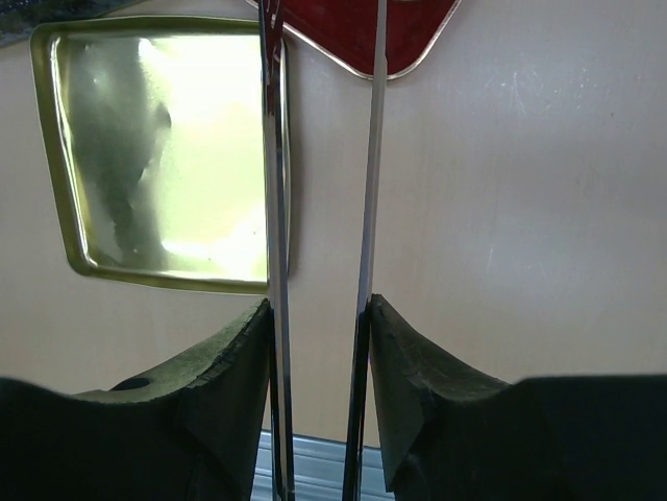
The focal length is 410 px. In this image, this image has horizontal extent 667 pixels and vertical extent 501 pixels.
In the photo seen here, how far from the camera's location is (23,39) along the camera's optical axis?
0.275 metres

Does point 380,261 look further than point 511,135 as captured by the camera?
Yes

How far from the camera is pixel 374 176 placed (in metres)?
0.264

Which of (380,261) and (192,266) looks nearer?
(380,261)

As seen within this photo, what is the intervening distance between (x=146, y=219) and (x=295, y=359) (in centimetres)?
15.3

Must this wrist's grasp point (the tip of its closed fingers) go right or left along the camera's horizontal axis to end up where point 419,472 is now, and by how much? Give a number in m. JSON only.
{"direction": "right", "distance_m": 0.019}

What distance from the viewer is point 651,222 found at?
0.249 meters

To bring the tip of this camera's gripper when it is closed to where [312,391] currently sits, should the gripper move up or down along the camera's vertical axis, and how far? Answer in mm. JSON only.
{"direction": "down", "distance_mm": 90}

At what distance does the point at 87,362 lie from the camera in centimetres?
35.1

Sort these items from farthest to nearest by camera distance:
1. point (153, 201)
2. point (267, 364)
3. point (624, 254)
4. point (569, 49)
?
point (153, 201), point (624, 254), point (569, 49), point (267, 364)

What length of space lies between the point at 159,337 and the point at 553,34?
0.342 metres

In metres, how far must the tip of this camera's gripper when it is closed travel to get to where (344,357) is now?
0.173

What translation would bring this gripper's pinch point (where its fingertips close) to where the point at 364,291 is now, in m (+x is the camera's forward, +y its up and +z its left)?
(0.139, -0.007, -0.025)

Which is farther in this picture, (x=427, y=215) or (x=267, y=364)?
(x=427, y=215)

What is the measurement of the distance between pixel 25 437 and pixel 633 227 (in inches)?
11.96

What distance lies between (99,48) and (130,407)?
30.3 centimetres

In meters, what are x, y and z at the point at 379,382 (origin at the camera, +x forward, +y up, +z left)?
(0.107, -0.033, -0.012)

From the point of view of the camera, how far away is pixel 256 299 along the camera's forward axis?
307 millimetres

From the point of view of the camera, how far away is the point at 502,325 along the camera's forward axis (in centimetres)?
28.4

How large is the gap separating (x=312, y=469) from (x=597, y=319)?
0.814 feet

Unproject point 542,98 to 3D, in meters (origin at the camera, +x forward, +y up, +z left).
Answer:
(0.239, 0.091, -0.121)

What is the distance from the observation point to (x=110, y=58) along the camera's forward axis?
0.271 meters

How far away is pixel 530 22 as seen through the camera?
229 mm

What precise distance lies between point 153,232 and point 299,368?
151 millimetres

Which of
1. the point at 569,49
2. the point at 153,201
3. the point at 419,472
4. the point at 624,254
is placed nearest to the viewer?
the point at 419,472

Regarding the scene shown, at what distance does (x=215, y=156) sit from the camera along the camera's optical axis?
11.02 inches

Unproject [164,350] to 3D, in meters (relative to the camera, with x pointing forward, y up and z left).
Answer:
(0.335, -0.079, 0.140)
